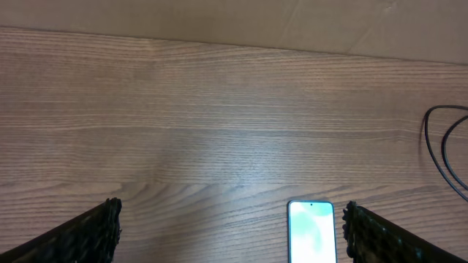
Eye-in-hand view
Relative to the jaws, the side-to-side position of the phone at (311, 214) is 122 mm right.
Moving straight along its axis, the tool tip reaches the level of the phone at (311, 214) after 211 mm.
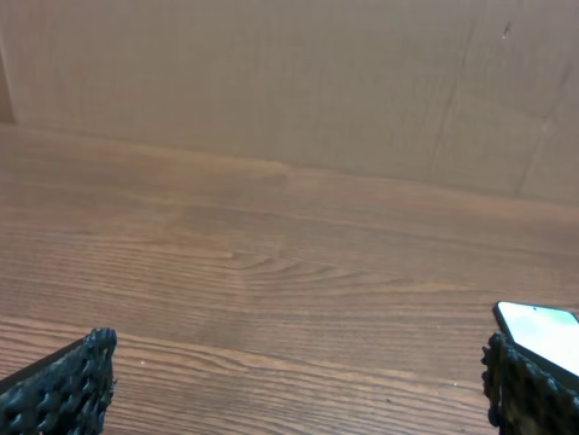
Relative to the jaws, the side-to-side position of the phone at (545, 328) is 218 mm right.
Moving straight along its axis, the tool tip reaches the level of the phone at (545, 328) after 201 mm.
